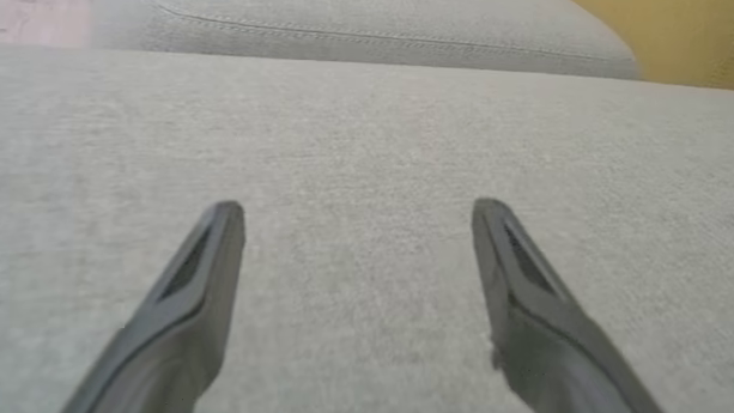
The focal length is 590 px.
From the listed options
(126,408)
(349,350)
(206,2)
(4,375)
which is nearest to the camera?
(126,408)

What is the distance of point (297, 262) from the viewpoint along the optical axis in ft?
0.526

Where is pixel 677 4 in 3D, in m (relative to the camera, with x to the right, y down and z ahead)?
(0.352, -0.230, 0.653)

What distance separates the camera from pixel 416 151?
8.98 inches

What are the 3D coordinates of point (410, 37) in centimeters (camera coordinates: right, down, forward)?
(3.8, -15.0, 51.1)

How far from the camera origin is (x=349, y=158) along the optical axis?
0.697ft

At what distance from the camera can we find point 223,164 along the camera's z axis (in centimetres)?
19.4

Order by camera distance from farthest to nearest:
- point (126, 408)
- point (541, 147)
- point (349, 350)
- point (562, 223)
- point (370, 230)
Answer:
point (541, 147)
point (562, 223)
point (370, 230)
point (349, 350)
point (126, 408)

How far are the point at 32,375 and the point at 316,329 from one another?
6.1cm

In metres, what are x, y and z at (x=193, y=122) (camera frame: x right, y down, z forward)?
(-0.064, -0.031, 0.215)

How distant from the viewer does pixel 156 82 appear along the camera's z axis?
0.246 meters

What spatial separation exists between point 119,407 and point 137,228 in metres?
0.100

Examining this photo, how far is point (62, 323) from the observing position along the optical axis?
129mm

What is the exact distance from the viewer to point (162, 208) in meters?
0.167

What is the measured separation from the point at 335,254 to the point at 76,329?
68mm

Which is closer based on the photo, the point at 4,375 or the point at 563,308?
the point at 563,308

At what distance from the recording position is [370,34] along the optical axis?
1.630 ft

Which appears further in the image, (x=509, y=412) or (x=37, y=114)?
(x=37, y=114)

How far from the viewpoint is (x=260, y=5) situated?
18.43 inches

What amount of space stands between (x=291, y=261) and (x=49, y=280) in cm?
5.9

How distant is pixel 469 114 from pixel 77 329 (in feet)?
0.654

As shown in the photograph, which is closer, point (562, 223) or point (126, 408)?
point (126, 408)

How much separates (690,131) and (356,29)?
0.904ft
